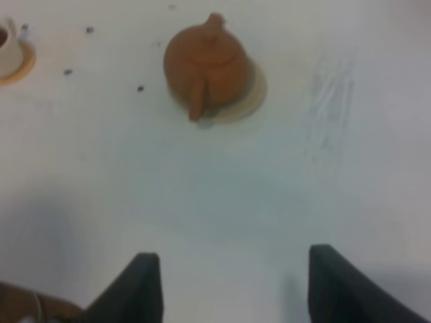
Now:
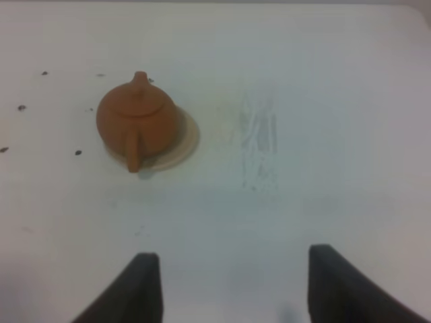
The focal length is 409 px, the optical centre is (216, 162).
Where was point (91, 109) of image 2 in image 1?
[158, 43]
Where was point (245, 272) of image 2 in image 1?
[291, 246]
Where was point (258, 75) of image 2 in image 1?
[343, 32]
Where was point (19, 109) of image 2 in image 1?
[88, 31]
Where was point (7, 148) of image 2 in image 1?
[71, 70]
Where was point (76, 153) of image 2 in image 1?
[138, 89]
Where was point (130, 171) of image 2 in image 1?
[190, 118]
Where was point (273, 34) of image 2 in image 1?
out of view
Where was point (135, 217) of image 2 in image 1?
[188, 168]
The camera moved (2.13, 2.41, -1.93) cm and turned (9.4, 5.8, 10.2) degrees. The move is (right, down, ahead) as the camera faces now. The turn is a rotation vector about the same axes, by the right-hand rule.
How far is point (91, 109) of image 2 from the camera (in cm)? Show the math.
Match in image 1: (158, 43)
Lens distortion: small
Corrected for the turn = (158, 43) rotated by (-9.4, -5.8, -10.2) degrees = (103, 127)
Disparity in y = 127 - 109 = 18 px
Pixels from centre = 127 - 162 = -35 px
Depth = (focal length * move down - pixels from centre * move ahead) / disparity = (409 * 2.41 - (-35) * (-1.93)) / 18 = (985.69 - 67.55) / 18 = 918.14 / 18 = 51.0 cm
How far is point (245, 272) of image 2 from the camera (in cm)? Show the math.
Match in image 1: (291, 246)
Lens distortion: small
Corrected for the turn = (291, 246) rotated by (-9.4, -5.8, -10.2) degrees = (272, 305)
Disparity in y = 305 - 272 = 33 px
Pixels from centre = 305 - 162 = 143 px
Depth = (focal length * move down - pixels from centre * move ahead) / disparity = (409 * 2.41 - 143 * (-1.93)) / 33 = (985.69 - (-275.99)) / 33 = 1261.68 / 33 = 38.2 cm
